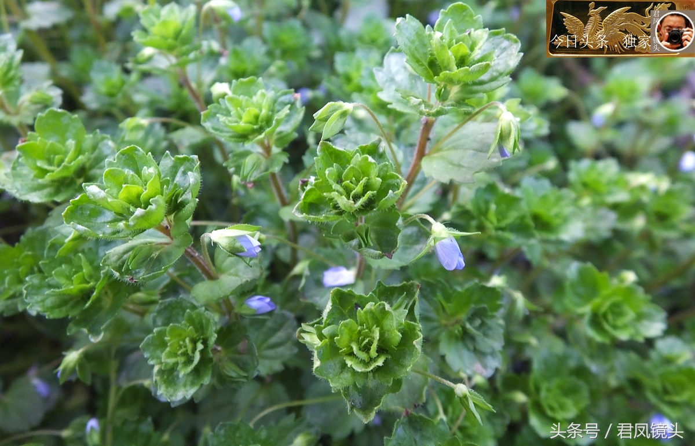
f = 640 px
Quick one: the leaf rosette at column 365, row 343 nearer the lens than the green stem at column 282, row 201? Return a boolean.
true

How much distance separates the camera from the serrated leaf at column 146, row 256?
about 11 cm

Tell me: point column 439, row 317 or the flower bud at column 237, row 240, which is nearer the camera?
the flower bud at column 237, row 240

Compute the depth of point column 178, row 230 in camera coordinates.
about 11 cm

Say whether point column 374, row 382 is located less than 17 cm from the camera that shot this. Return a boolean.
true

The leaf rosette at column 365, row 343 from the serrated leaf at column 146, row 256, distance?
about 4 cm

